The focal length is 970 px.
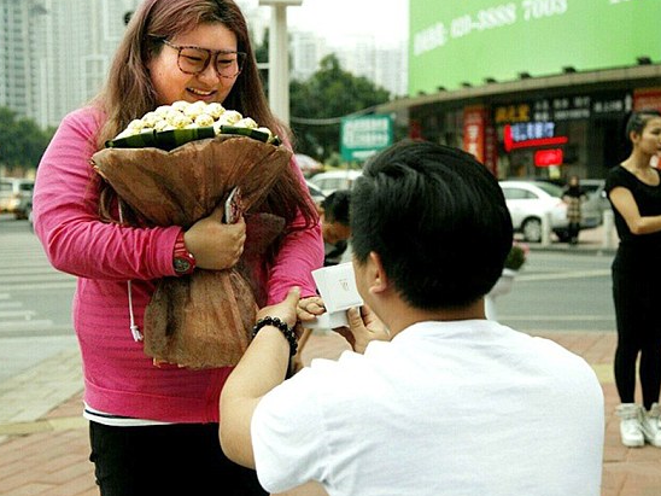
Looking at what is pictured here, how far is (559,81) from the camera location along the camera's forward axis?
27041mm

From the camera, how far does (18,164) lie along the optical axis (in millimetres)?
66672

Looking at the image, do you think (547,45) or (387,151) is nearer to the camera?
(387,151)

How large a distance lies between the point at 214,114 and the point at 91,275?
1.30 feet

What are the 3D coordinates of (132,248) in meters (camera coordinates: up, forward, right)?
(0.00, 1.83, -0.37)

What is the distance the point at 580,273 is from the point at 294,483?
14602 mm

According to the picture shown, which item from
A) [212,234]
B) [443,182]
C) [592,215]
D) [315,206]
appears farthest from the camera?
[592,215]

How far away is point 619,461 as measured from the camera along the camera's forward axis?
4.74 metres

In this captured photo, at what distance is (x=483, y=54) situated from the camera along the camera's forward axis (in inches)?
1176

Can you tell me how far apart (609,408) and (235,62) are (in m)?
4.33

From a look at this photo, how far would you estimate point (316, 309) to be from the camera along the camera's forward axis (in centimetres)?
189

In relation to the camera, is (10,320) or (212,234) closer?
(212,234)

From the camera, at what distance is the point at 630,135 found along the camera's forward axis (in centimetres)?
511

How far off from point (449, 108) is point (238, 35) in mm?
33692

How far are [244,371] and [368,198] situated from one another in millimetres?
384

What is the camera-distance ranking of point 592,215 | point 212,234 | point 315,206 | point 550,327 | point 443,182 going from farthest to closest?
1. point 592,215
2. point 550,327
3. point 315,206
4. point 212,234
5. point 443,182

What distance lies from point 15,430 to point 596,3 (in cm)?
2316

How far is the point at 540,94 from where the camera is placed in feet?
98.8

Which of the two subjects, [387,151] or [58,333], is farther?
[58,333]

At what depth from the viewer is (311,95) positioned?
2100 inches

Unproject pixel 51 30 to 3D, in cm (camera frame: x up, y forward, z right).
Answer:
(1740, 7753, -2237)

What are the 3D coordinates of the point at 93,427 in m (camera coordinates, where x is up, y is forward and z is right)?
(-0.39, 2.12, -0.52)

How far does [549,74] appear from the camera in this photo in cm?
2720
